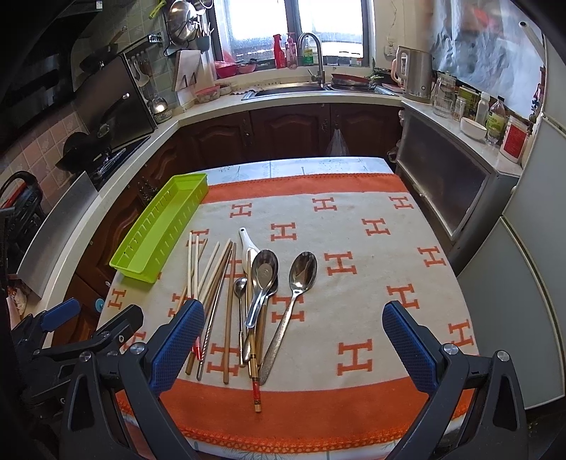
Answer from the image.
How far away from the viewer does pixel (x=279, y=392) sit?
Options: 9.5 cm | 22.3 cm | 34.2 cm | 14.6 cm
22.3 cm
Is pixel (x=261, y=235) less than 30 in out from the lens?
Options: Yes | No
Yes
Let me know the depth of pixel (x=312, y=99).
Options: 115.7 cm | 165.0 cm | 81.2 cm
81.2 cm
